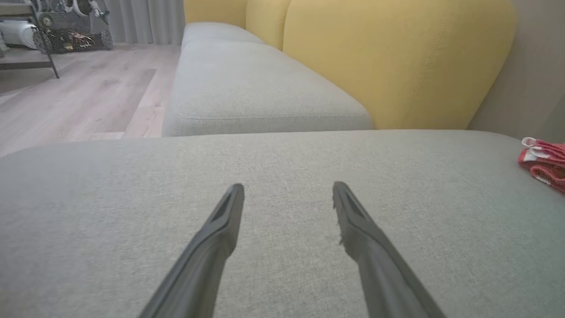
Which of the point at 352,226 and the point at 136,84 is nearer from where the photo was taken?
the point at 352,226

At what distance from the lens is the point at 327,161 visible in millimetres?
310

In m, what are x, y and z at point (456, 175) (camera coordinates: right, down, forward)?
(0.246, 0.023, 0.306)

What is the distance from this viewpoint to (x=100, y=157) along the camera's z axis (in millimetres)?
287

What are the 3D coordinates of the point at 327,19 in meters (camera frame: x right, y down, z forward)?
(0.186, -0.581, 0.947)

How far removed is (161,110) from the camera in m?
1.308

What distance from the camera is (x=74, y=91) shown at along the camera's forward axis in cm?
143.6

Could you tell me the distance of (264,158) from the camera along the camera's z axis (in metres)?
0.306

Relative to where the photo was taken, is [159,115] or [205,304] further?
[159,115]

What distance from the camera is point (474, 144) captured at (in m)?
0.429

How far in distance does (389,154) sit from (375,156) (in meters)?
0.026

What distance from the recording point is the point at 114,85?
5.175 feet

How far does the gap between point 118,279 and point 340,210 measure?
6.71 inches

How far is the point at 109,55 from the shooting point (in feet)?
7.603

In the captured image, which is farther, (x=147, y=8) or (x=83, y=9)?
(x=147, y=8)

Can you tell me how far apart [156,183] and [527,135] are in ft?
2.942

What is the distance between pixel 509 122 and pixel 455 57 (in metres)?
0.295

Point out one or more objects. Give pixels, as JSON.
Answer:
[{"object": "garment", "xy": [551, 167]}]
